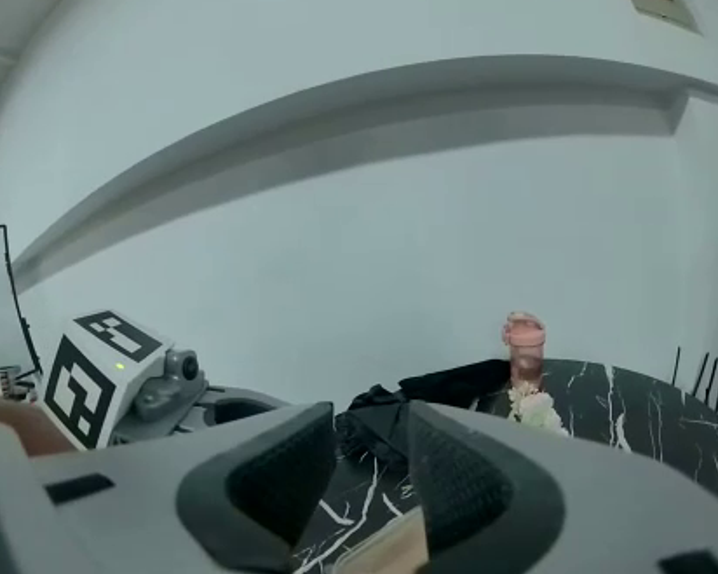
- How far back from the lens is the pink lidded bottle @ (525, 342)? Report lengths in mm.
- about 502 mm
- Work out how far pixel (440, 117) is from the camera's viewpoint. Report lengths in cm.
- about 59.6 cm
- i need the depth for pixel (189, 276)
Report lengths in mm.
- about 798 mm
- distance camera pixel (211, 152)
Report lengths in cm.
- about 68.0 cm
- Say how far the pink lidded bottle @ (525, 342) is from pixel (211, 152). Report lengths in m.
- about 0.968 m
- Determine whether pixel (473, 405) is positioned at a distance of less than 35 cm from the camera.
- no
